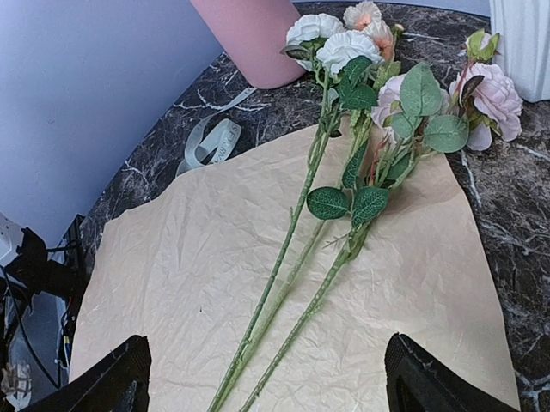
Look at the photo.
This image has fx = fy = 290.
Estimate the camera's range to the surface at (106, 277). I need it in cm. 42 cm.
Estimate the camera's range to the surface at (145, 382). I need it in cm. 9 cm.
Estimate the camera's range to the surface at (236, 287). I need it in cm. 28 cm.
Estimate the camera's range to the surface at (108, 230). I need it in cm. 48 cm.
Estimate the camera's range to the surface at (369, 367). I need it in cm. 19 cm.
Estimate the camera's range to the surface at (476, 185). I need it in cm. 20 cm.
